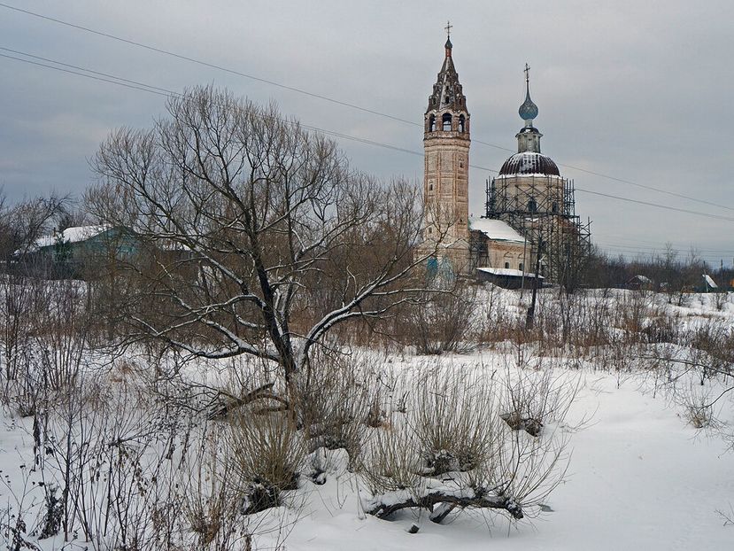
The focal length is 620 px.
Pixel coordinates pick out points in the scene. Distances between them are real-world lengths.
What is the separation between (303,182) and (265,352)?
3.09 m

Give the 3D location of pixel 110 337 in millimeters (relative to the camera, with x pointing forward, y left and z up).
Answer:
(10555, 4393, -1053)

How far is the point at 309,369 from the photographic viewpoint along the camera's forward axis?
7.72 metres

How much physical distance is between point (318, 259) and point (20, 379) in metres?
5.30

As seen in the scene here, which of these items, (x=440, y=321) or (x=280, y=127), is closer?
(x=280, y=127)

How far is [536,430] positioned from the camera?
9.86m

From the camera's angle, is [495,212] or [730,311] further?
[495,212]

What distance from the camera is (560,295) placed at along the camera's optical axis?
25000 mm

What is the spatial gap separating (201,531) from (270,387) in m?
2.61

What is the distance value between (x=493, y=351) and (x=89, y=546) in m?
12.9

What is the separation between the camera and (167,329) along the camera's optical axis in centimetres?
866

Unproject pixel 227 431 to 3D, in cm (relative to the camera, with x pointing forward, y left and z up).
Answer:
(723, 164, -183)

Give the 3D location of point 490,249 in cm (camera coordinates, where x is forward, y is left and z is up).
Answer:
(5231, -1044, 221)

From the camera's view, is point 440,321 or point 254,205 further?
point 440,321

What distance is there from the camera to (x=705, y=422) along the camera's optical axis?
1024cm

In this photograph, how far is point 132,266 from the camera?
32.8ft

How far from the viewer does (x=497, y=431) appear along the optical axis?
7.59 m

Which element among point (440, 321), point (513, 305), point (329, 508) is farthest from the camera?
point (513, 305)

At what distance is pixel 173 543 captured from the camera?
468 centimetres

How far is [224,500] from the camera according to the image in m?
5.25

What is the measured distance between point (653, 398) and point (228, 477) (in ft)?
29.0

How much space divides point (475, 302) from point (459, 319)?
366 cm

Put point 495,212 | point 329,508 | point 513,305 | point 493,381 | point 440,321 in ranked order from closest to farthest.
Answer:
point 329,508 → point 493,381 → point 440,321 → point 513,305 → point 495,212
